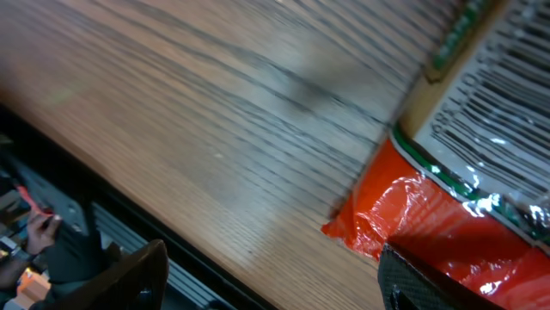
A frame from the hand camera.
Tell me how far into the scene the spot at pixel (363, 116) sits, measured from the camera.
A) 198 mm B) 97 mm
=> B
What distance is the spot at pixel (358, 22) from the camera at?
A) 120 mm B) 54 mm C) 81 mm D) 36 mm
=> C
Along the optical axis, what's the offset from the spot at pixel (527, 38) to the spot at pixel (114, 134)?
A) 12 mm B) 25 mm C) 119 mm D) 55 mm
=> C
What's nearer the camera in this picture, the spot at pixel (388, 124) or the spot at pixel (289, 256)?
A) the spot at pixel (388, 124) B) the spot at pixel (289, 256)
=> A
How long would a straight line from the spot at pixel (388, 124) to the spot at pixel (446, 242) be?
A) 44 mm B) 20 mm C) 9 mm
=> A
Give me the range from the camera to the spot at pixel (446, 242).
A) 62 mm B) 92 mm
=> B
